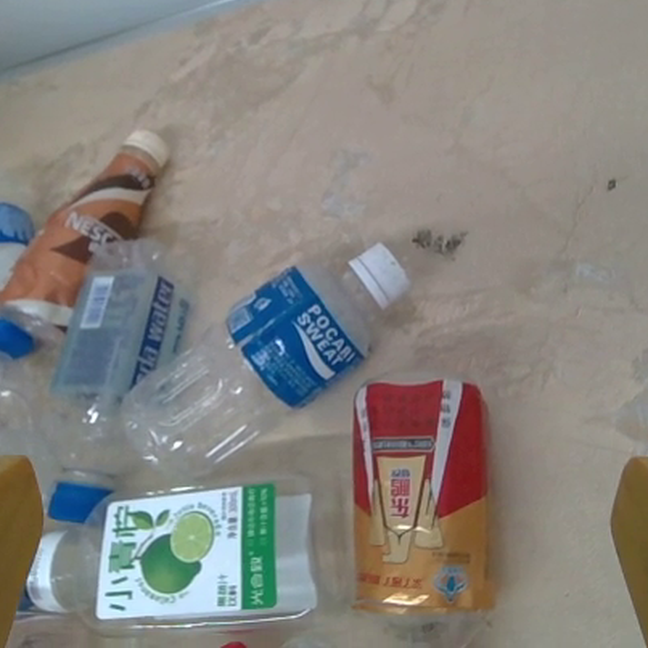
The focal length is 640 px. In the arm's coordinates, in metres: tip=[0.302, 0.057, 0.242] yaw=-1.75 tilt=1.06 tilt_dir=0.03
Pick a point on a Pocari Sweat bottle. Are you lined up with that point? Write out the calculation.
Pocari Sweat bottle: pixel (298, 333)
Going straight down, the gripper lands at: (494, 587)
Offset right in the image ≈ -0.076 m
Offset up in the image ≈ 0.109 m
Image right, in the arm's axes = (cos(yaw), sin(yaw)) = (cos(-1.75), sin(-1.75)) = (-0.178, -0.984)
Image up, in the arm's axes = (-sin(yaw), cos(yaw)) = (0.984, -0.178)
Move = offset right × image right + offset up × image up = -0.076 × (-0.178, -0.984) + 0.109 × (0.984, -0.178) = (0.121, 0.055) m
New position = tip + move = (0.302, 0.057) + (0.121, 0.055) = (0.423, 0.112) m
Length of the move = √(0.121² + 0.055²) = 0.133 m
Lined up (within 0.02 m)? 0.133 ≥ 0.02, so no
